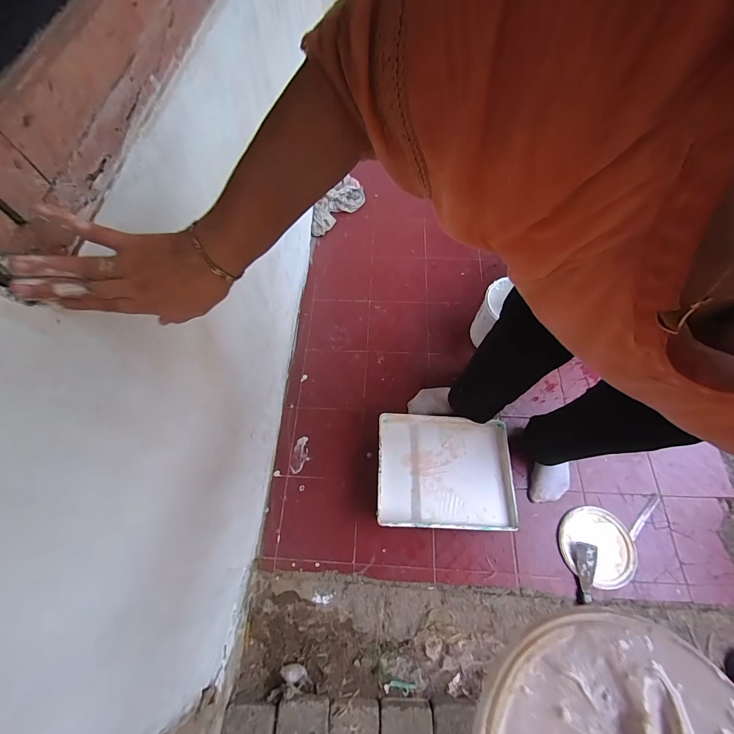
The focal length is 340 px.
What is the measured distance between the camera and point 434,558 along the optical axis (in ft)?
2.76

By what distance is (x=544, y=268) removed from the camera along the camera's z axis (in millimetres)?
278

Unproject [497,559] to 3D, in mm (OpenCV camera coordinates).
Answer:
(326, 483, 840)

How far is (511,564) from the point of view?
834 mm

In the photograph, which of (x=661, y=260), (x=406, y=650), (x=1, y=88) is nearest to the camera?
(x=661, y=260)

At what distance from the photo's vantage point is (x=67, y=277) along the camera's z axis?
302 mm

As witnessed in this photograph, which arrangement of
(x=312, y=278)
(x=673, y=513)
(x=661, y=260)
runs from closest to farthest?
(x=661, y=260)
(x=673, y=513)
(x=312, y=278)

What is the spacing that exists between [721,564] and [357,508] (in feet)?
2.97

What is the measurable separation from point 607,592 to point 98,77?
4.200 feet

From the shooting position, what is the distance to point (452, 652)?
2.553 ft

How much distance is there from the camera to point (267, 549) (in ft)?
2.82

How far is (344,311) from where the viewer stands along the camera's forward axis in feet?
3.82

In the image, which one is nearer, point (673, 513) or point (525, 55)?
point (525, 55)

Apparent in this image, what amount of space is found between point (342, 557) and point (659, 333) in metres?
0.84

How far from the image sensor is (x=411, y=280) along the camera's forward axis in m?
1.21

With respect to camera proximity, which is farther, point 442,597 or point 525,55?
point 442,597

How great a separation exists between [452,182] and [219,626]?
87.2 cm

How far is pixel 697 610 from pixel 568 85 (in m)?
1.15

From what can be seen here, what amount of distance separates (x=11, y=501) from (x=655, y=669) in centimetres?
51.0

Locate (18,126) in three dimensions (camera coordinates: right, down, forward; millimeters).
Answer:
(-289, -199, 278)

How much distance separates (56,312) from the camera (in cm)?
32.1

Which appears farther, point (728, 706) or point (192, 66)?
point (192, 66)

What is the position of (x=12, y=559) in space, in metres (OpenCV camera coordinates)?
(-0.318, 0.173, 0.300)
